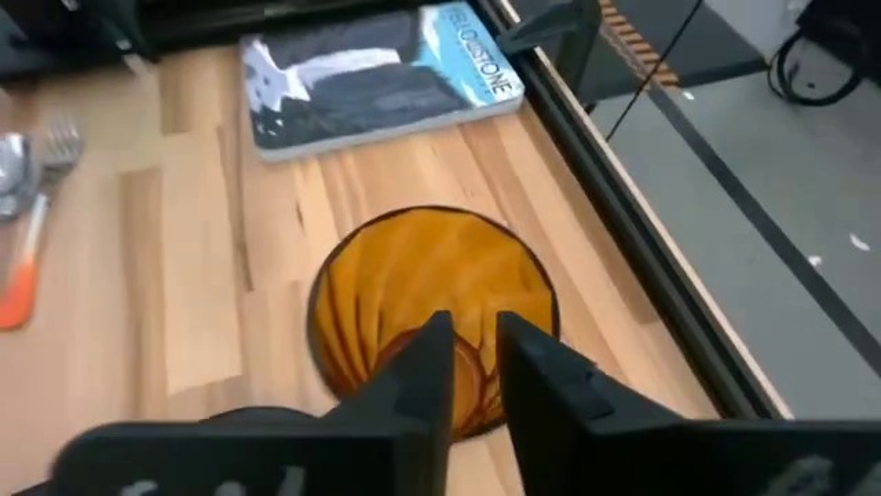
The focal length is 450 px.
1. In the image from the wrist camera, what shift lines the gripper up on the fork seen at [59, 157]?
Move 292 millimetres left and 5 millimetres up to align with the fork seen at [59, 157].
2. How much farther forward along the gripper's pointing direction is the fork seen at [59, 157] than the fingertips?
Around 237 millimetres forward.
